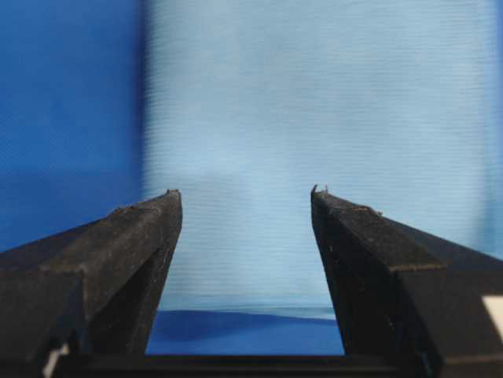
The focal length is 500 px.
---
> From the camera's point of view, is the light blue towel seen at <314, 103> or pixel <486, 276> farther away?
The light blue towel seen at <314, 103>.
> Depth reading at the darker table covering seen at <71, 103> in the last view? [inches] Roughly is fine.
Approximately 8 in.
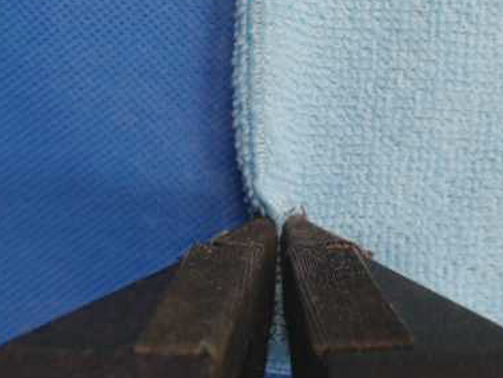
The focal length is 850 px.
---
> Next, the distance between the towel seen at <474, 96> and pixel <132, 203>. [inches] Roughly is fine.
Approximately 3 in.
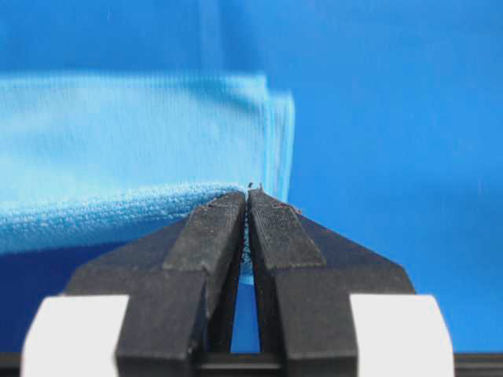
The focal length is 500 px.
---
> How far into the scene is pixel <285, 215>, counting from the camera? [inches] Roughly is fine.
Approximately 5 in.
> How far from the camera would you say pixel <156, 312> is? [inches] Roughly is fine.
Approximately 3 in.
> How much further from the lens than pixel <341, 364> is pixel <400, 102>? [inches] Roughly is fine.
Approximately 7 in.
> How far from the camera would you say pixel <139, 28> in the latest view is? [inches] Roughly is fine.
Approximately 9 in.
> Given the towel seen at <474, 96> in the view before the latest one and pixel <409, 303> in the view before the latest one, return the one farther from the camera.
The towel seen at <474, 96> in the view before the latest one.
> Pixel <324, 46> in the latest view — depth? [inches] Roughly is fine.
Approximately 9 in.
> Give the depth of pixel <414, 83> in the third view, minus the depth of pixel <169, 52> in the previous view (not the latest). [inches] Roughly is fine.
3 in.
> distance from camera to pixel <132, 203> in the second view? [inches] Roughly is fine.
Approximately 6 in.
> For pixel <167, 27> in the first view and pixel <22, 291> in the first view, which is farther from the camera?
Pixel <167, 27> in the first view.
